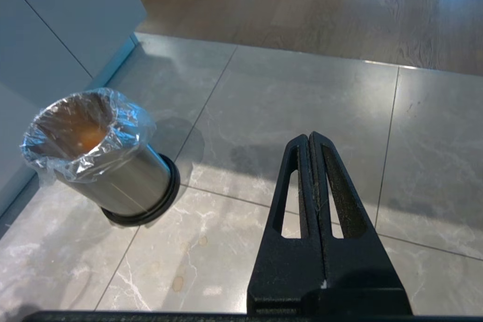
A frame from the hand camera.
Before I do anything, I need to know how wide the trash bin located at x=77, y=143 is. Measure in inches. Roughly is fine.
roughly 9 inches
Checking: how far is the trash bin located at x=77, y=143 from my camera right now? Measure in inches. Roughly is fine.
roughly 28 inches
